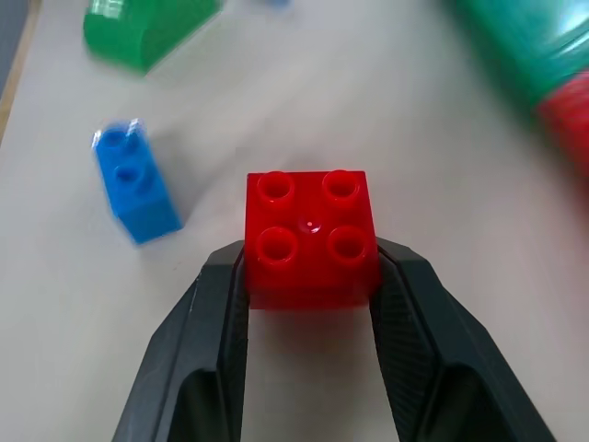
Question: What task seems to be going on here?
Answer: Picking up or moving a toy brick

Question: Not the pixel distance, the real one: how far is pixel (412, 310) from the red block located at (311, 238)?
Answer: 0.028 m

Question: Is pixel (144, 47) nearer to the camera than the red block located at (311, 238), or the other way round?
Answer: the red block located at (311, 238)

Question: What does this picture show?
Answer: A dark gripper holds a red toy brick with four studs above a pale surface, with a blue brick and other colourful objects nearby.

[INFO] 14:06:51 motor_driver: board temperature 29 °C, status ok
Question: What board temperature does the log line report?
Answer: The log line reports a board temperature of 29 °C.

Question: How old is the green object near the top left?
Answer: Can't tell from the photo

